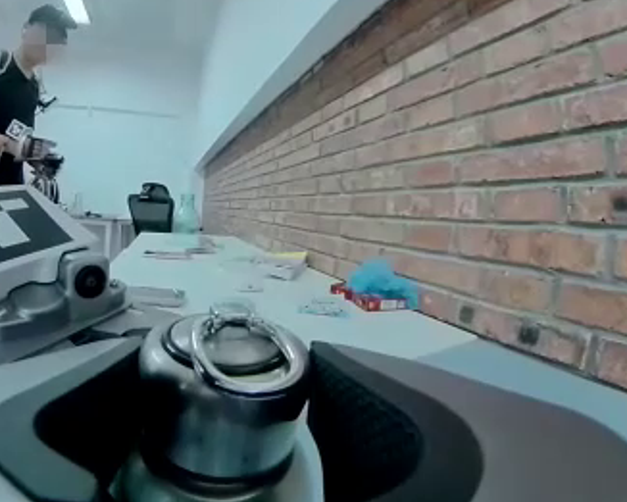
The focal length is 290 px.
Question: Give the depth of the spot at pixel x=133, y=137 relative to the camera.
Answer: 2.98m or so.

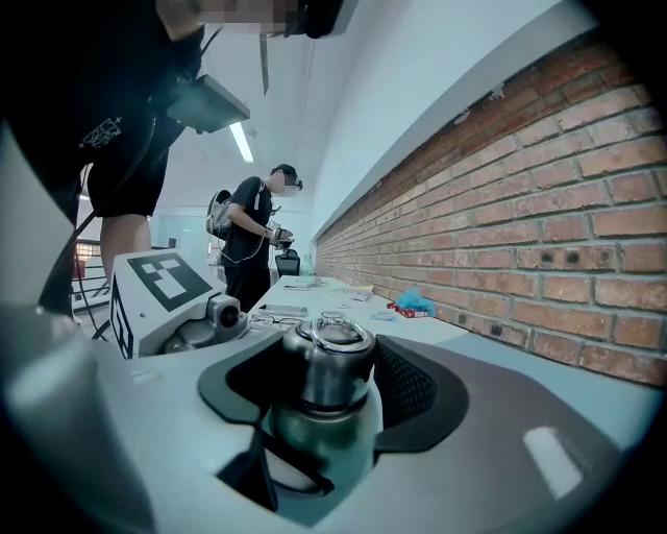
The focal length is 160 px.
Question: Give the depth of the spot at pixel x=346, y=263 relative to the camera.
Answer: 1.46m or so.

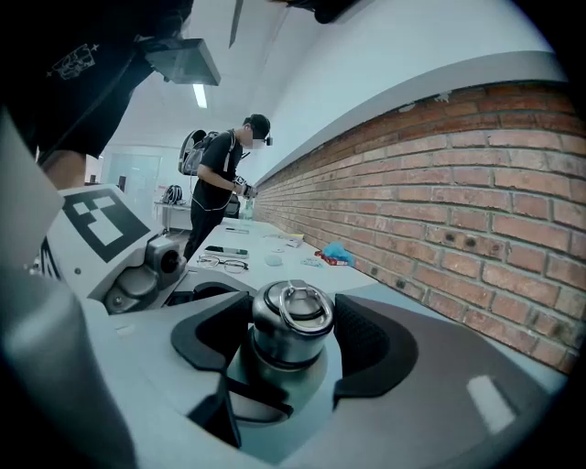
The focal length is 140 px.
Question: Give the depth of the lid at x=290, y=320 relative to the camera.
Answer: 0.06m or so.

